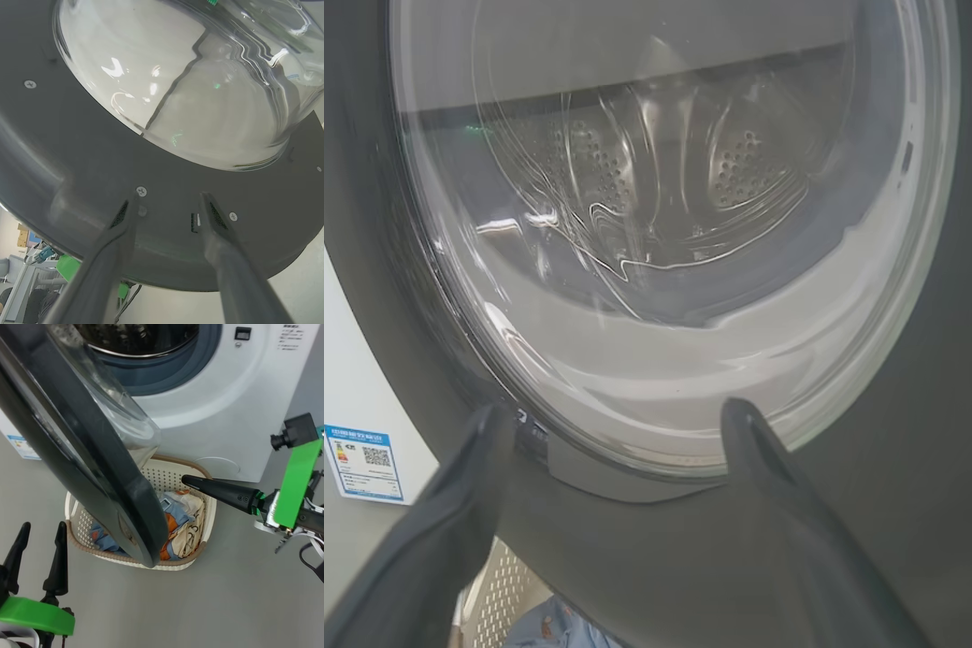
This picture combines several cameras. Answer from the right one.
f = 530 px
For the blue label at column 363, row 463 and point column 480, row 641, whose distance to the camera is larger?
the blue label at column 363, row 463

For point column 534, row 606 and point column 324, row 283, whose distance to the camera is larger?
point column 534, row 606

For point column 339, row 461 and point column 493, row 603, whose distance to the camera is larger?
point column 339, row 461

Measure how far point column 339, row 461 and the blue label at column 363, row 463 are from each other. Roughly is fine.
1 in

